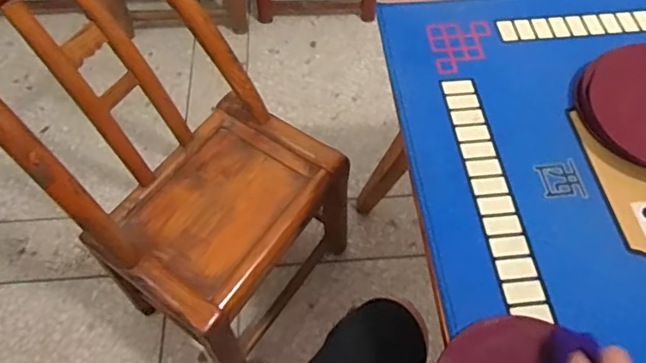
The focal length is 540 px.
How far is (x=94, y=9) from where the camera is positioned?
81.0 cm

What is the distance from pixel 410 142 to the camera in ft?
2.228

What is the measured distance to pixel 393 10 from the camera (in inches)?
31.84

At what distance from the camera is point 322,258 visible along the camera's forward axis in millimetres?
1236

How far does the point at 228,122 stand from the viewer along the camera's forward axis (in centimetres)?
103.4

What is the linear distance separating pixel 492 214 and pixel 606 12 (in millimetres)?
404

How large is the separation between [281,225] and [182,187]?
20.3cm

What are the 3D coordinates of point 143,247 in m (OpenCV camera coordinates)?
(-0.301, 0.108, 0.926)

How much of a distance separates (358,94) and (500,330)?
40.69 inches

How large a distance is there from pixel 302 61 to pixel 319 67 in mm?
57

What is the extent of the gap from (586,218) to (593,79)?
0.194 meters

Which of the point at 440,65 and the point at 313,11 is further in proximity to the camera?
the point at 313,11

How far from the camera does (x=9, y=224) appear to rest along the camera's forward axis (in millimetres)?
1306

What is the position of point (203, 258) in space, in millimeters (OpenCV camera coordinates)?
(-200, 125, 919)

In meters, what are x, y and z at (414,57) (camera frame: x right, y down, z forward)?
(0.128, -0.176, 0.744)

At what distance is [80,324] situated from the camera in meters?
1.256

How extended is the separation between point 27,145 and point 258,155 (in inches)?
15.69

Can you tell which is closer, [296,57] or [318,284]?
[318,284]

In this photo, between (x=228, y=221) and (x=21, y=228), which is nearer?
(x=228, y=221)

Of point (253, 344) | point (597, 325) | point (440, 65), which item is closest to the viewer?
point (597, 325)

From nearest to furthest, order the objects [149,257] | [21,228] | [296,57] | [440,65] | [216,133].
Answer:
[440,65], [149,257], [216,133], [21,228], [296,57]

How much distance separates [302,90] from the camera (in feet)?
5.082

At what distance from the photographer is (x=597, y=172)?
2.131 ft
